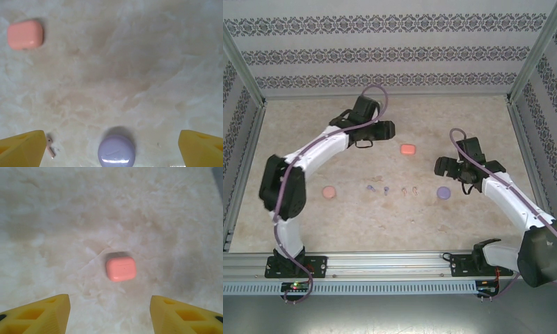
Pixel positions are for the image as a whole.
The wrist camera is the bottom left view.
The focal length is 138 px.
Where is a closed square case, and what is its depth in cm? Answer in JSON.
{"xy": [120, 268], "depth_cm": 25.1}
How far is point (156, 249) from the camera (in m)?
0.322
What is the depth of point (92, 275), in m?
0.251
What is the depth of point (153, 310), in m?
0.082
